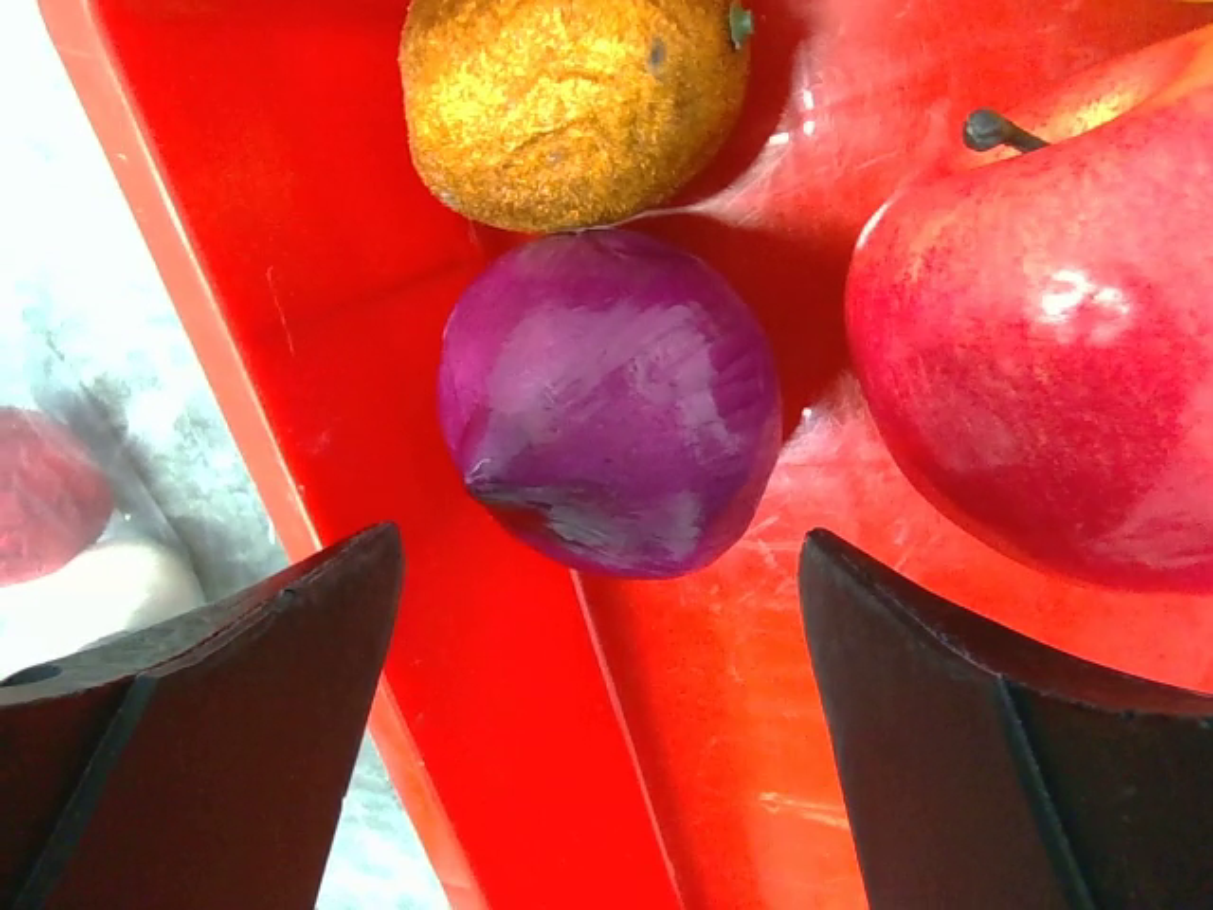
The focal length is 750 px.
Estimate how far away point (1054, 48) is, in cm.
13.0
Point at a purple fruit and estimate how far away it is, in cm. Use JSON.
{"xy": [609, 387], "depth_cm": 13.2}
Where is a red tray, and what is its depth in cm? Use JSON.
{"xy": [599, 744], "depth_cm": 23.5}
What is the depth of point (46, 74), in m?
0.23
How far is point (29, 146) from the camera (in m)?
0.25
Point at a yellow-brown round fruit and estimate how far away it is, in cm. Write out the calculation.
Location: (561, 114)
Endpoints: (406, 116), (736, 116)
Size in the image = 736 - 406 = 330 px
Actual size ≈ 6.1 cm
Distance from the camera = focal length × actual size / size in the image = 750 × 6.1 / 330 = 13.9 cm
